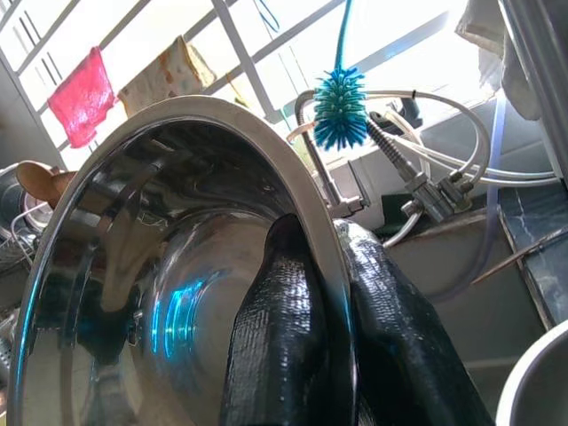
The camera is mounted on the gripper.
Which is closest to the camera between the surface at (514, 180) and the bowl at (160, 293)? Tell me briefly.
The bowl at (160, 293), by the look of it.

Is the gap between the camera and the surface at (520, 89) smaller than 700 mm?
yep

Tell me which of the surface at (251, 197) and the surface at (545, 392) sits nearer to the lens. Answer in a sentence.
That's the surface at (251, 197).

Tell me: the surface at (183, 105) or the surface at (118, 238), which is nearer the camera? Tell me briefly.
the surface at (183, 105)

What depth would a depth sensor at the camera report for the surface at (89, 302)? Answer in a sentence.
The surface at (89, 302) sits about 155 mm away.

